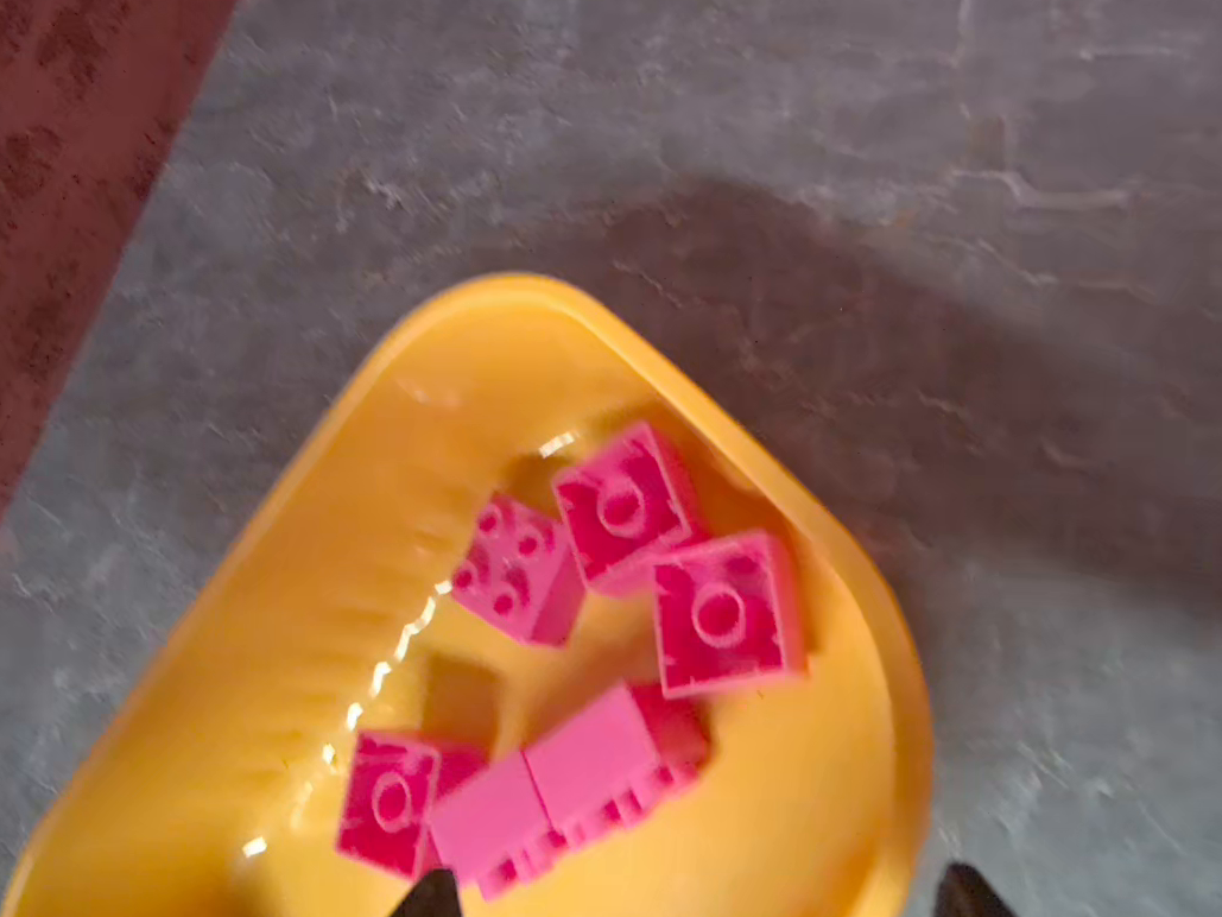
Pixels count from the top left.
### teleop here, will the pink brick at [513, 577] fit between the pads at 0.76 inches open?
no

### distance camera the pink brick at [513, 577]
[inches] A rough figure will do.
9 inches

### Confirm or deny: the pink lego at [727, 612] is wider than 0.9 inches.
yes

